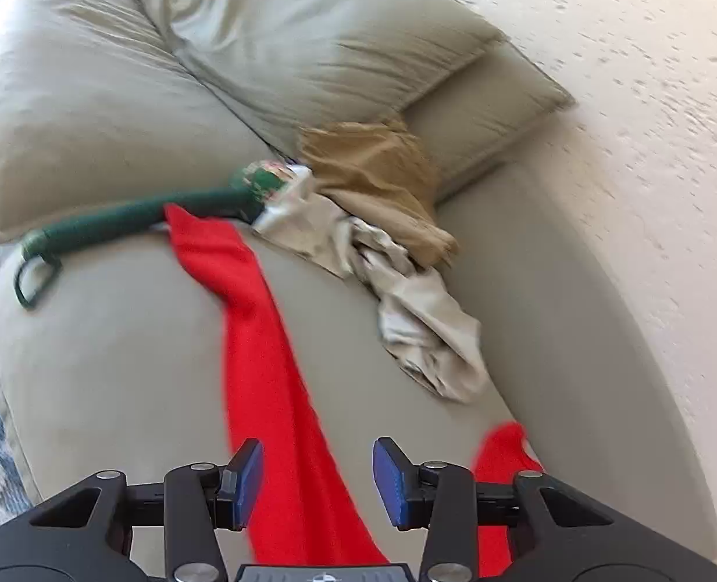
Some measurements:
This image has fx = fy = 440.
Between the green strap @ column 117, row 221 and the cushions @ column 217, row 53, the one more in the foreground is the green strap.
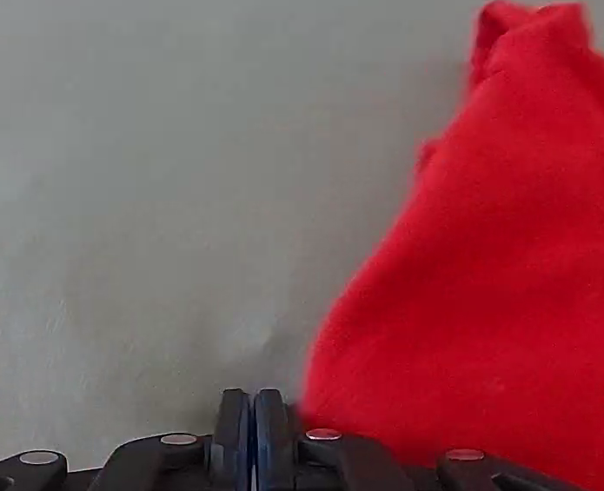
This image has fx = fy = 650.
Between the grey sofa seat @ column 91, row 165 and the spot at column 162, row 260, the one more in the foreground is the spot at column 162, row 260.
